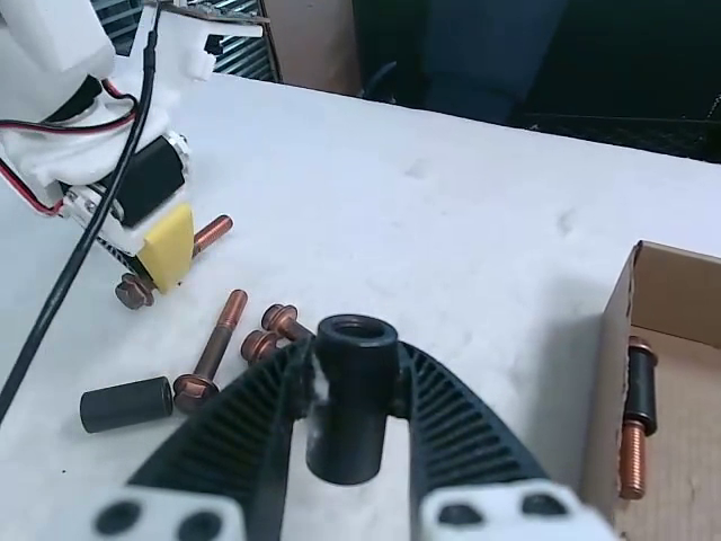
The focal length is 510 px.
The estimated distance from the black sleeve at (349, 395) to the box wall at (615, 349) is 15 centimetres.
Along the camera's viewing axis, the black sleeve at (349, 395) is 12 centimetres out.
From the lens, the point at (697, 294) is about 24 centimetres away.
The distance between the lens and the box wall at (615, 349) is 22 centimetres.
As far as I can tell, the point at (516, 470) is 9 centimetres from the camera.
